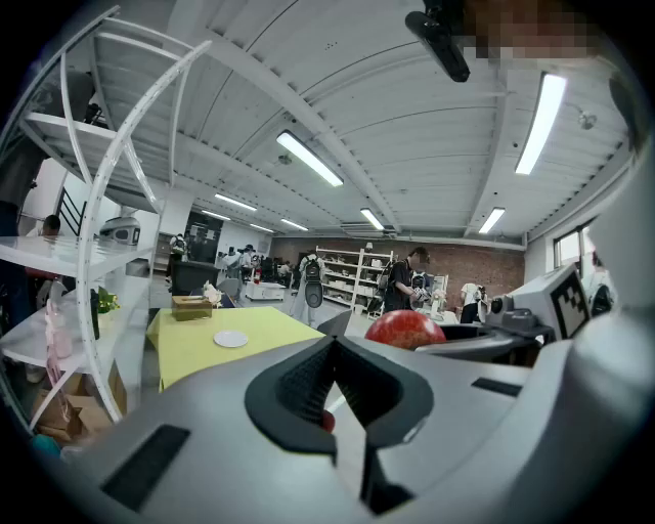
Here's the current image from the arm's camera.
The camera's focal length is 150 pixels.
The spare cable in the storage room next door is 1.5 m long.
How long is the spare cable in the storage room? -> 1.5 m
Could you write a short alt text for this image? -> Fisheye view from a gripper in a busy workshop-like room with a yellow-covered table and white shelves.
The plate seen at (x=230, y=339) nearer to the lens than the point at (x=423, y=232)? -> Yes
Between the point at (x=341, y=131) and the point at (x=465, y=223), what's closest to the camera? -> The point at (x=341, y=131), it seems.
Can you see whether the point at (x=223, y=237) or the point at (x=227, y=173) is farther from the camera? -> Looks like the point at (x=223, y=237).
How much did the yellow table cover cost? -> The photo can't tell me its price.
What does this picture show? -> It shows a wide-angle view over a gripper's dark jaws into a large white-ceilinged room with people, shelves, a brick wall and a table with a yellow cover.
